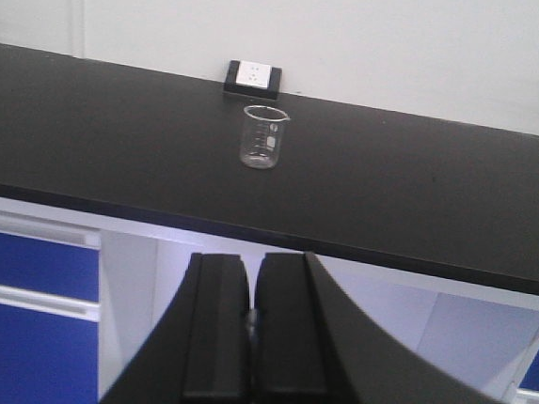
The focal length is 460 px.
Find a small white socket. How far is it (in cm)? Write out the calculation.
Location: (253, 74)
Edge pixels: (237, 72), (269, 77)
Size in the image = sqrt((269 - 237)^2 + (77 - 72)^2) = 32 px
True size: about 8.6 cm
Depth = focal length * true size / size in the image = 460 * 8.6 / 32 = 123.6 cm
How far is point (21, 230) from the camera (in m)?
0.709
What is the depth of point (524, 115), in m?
1.271
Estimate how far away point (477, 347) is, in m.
0.812
